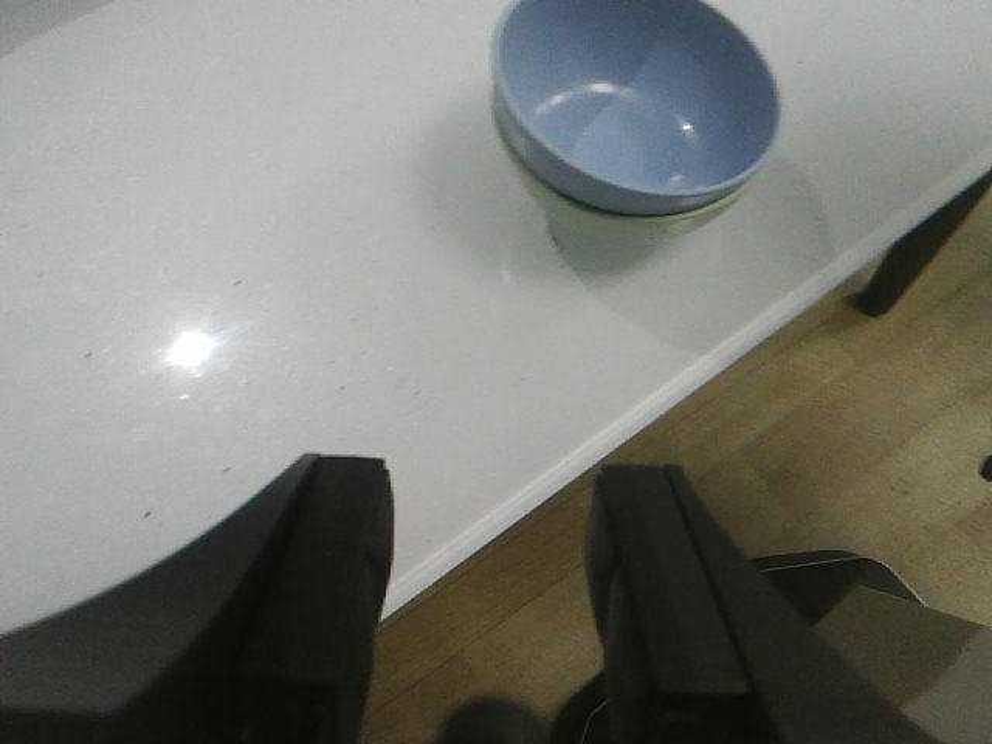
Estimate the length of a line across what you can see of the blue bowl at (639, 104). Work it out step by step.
Actual size ~ 13.1 cm
Edges: (495, 107), (778, 107)
Size in pixels = 778 - 495 = 283 px
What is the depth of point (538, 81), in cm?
37.5
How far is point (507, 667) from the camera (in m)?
1.029
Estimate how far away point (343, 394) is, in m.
0.356
